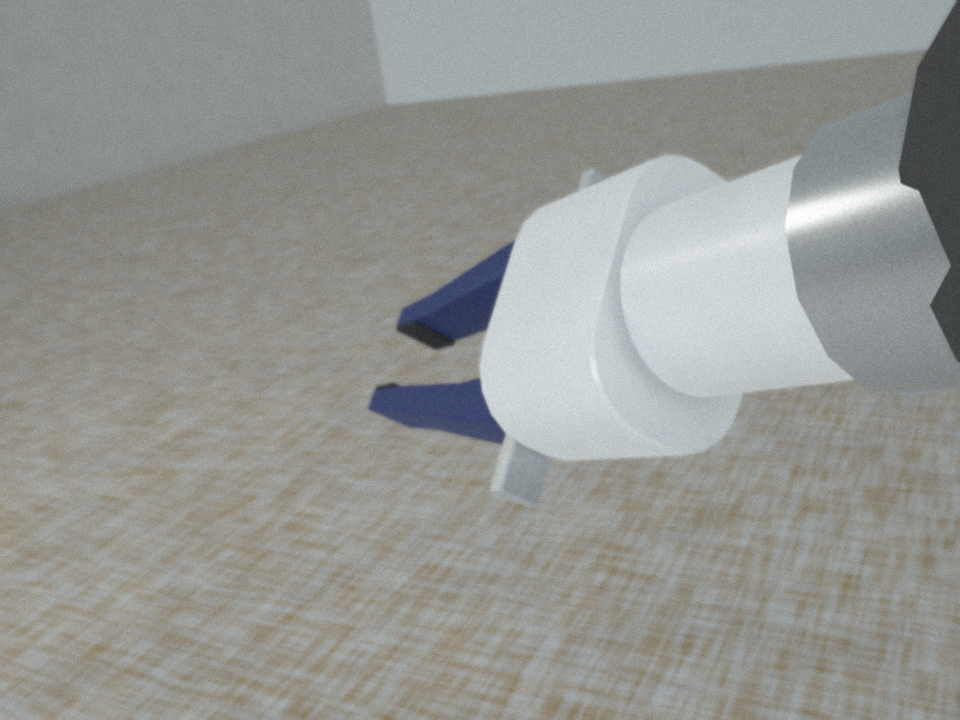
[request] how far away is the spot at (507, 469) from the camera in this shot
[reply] 0.258 metres
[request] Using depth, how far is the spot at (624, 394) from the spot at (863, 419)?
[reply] 0.791 metres
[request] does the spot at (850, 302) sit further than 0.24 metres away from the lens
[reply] No
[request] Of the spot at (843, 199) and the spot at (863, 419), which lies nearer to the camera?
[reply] The spot at (843, 199)
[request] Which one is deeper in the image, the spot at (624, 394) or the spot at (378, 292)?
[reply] The spot at (378, 292)
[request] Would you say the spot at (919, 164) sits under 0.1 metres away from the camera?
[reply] No
